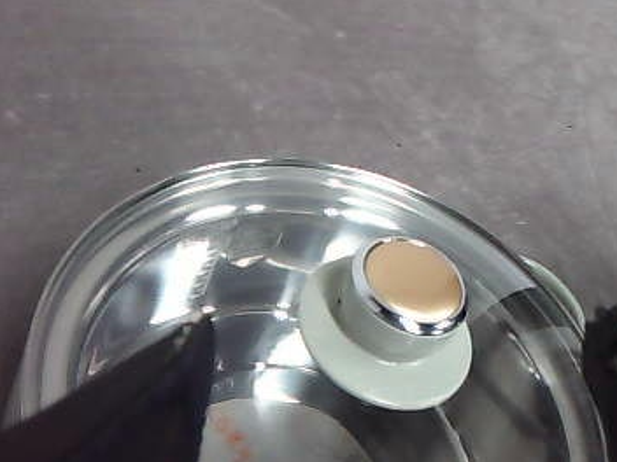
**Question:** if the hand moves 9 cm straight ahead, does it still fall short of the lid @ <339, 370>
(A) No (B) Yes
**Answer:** B

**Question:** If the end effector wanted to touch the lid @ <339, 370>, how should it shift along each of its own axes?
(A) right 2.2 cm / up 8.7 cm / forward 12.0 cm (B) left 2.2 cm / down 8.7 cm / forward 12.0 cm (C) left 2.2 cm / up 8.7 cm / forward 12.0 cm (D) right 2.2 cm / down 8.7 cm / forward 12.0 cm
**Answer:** B

